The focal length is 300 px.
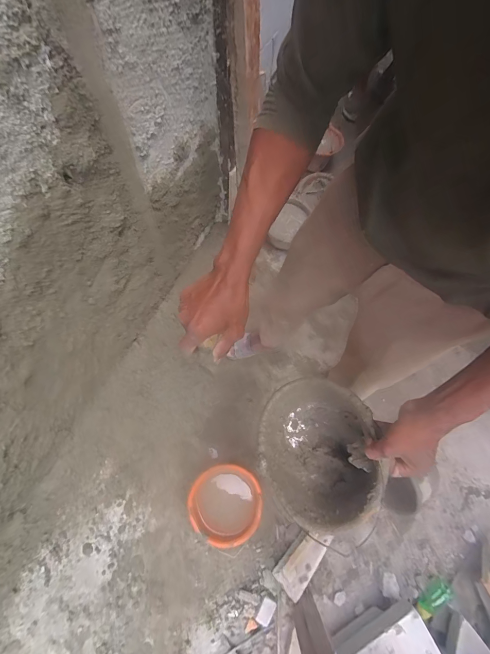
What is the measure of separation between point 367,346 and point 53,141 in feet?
2.50

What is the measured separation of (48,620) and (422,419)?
1.47m

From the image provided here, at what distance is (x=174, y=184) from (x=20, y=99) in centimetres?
55.7

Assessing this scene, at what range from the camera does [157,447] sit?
1.24 meters

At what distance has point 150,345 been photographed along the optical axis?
135.1 centimetres

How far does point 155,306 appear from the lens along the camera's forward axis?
131.9cm

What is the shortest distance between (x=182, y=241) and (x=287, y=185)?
3.161ft

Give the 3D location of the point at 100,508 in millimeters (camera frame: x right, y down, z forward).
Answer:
(-573, 716, 1171)

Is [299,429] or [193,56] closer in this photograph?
[299,429]

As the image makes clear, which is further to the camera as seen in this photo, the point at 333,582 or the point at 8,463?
the point at 333,582

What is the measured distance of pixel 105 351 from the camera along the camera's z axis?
109.2 centimetres

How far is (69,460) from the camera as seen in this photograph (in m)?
1.19

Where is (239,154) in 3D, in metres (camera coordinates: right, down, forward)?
(-0.017, -0.539, 0.925)

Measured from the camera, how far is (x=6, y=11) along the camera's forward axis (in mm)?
415

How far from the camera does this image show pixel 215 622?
107.2 cm

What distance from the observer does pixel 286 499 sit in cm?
53.6

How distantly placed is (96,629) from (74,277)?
1.23 m

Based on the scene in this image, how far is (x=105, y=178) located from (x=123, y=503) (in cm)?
116.1

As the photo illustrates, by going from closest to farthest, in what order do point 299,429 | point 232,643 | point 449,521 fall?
point 299,429 → point 232,643 → point 449,521

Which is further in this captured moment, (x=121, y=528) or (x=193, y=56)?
(x=121, y=528)

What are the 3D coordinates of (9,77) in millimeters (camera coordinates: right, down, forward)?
(-360, -381, 452)

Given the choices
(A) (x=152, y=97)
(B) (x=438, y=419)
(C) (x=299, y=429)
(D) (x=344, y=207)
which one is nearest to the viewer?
(B) (x=438, y=419)

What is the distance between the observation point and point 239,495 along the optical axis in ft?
3.44
